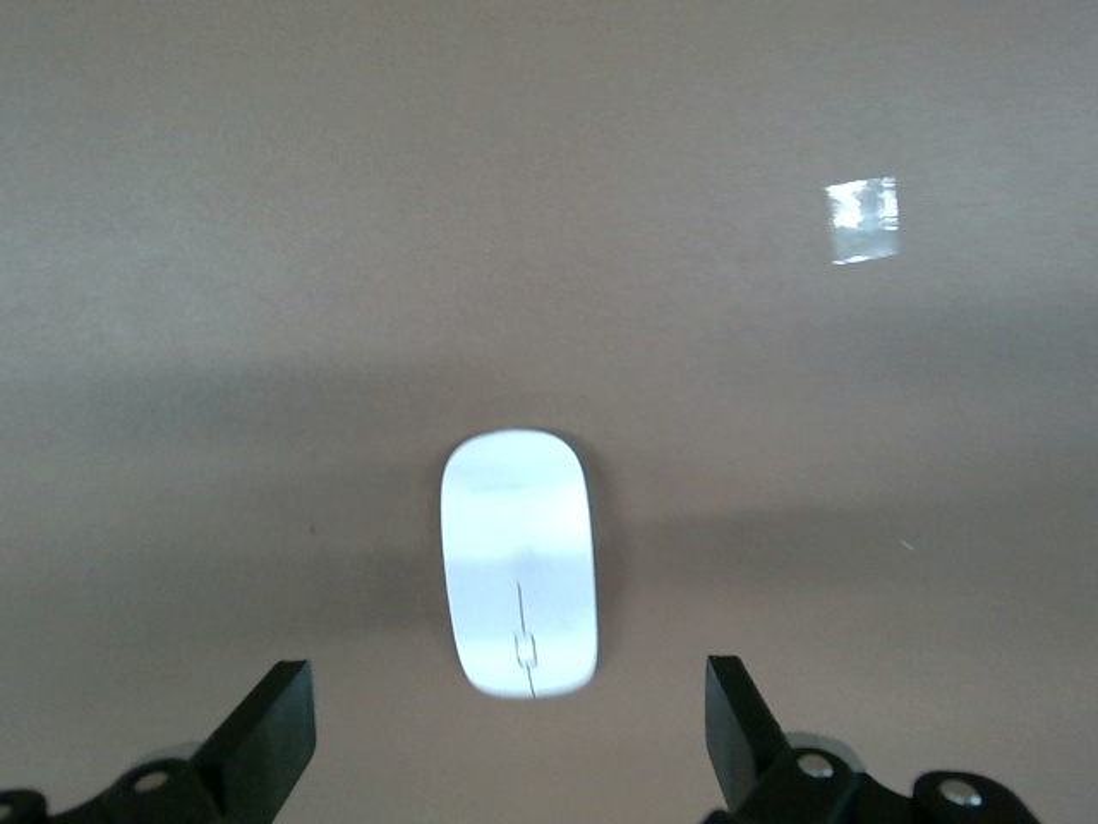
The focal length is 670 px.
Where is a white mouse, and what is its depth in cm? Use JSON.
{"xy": [517, 514], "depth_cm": 26.0}
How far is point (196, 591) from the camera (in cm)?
27.6
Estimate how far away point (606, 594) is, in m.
0.27
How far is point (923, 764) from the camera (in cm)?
28.6
